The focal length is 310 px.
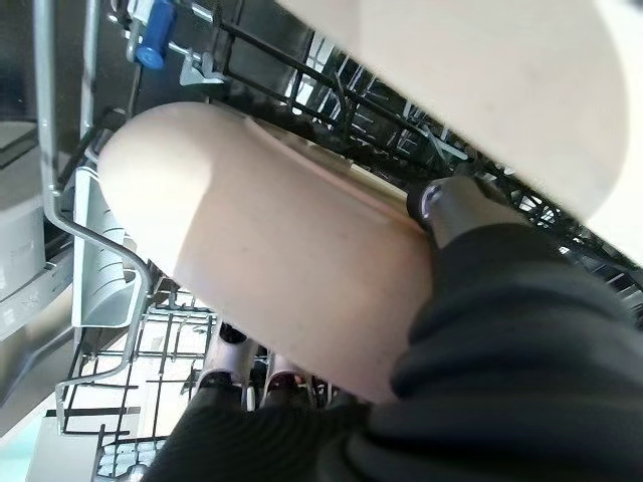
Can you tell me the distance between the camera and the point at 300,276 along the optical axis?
3.08 inches

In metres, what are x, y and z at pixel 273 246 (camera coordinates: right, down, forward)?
(-0.011, 0.001, 0.079)

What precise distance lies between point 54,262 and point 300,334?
9.78 inches

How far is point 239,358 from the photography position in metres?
0.104

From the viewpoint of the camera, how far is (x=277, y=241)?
0.079 metres

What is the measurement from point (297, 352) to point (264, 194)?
0.141 feet

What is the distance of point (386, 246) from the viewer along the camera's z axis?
0.263ft

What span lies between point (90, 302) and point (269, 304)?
0.270 meters

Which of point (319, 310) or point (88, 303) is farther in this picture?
point (88, 303)

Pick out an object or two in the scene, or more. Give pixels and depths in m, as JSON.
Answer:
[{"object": "cream plate", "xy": [272, 272], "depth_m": 0.079}]

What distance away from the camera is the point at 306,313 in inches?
3.09

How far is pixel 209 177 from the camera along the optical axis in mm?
84

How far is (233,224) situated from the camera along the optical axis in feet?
0.268

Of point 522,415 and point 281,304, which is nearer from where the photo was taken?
point 522,415

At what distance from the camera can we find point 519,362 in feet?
0.145

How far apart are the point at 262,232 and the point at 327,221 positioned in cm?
1.7

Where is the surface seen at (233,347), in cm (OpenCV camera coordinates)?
(-2.8, 3.6, 10.5)

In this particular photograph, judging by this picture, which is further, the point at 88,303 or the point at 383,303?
the point at 88,303
